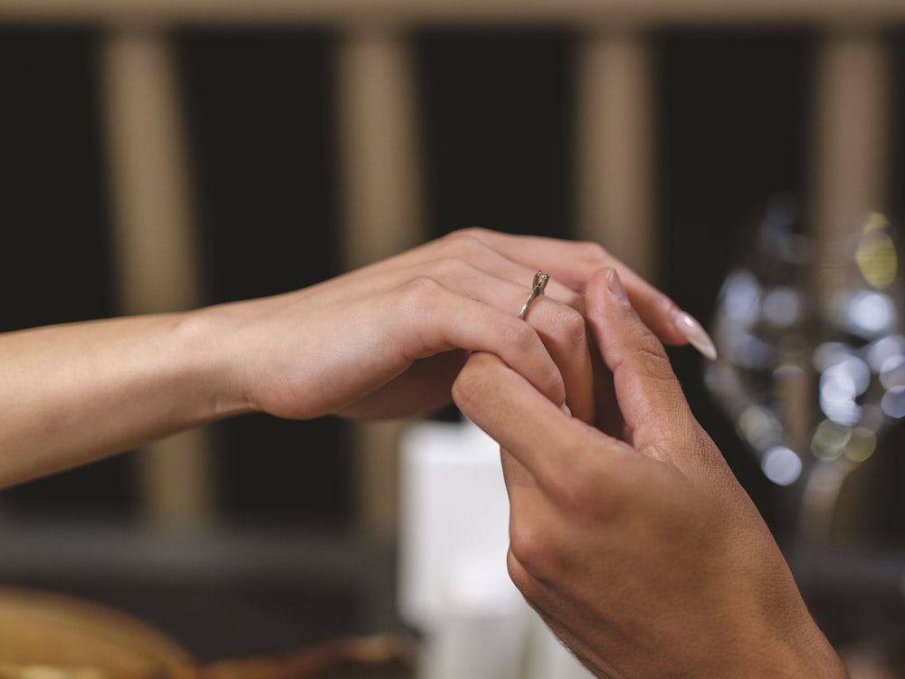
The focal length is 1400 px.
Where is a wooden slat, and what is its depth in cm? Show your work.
Location: (377, 220)
Endpoints: (377, 32), (377, 535)
Size in the image = 535 − 32 = 503 px
Physical size ≈ 42.0 cm
Depth = focal length × physical size ÷ size in the image = 1400 × 42.0 ÷ 503 = 116.9 cm
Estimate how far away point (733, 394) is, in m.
0.741
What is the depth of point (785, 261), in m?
0.767
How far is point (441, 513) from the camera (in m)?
0.741
